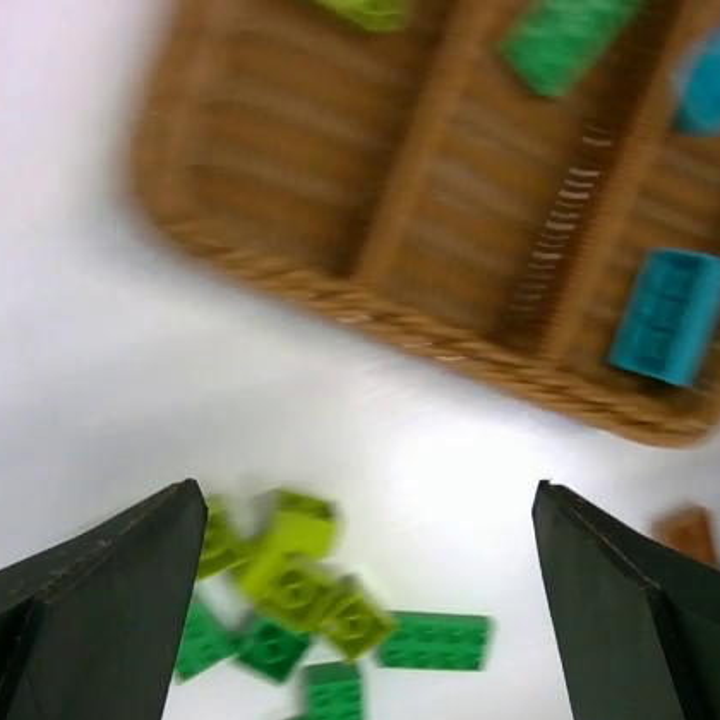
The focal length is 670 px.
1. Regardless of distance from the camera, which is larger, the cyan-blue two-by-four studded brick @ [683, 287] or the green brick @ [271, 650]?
The cyan-blue two-by-four studded brick
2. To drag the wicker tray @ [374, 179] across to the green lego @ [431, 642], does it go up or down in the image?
Down
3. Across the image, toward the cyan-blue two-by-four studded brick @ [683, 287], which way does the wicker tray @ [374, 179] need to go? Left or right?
Right
